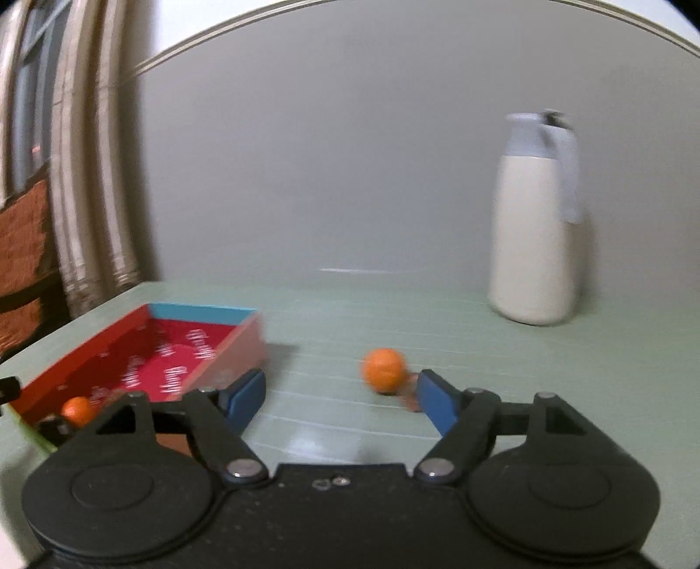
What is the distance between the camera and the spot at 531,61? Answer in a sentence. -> The spot at 531,61 sits about 35.0 cm away.
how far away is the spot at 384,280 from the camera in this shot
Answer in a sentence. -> The depth is 55.3 cm.
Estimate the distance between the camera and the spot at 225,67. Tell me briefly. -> 49.9 cm or so.
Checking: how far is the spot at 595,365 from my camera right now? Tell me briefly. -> Roughly 27.6 cm.
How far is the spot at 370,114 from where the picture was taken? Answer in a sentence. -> The camera is 46.6 cm from the spot at 370,114.
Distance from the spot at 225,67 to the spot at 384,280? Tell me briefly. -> Roughly 52.9 cm.
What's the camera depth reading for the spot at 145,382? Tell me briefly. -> 30.2 cm, roughly.
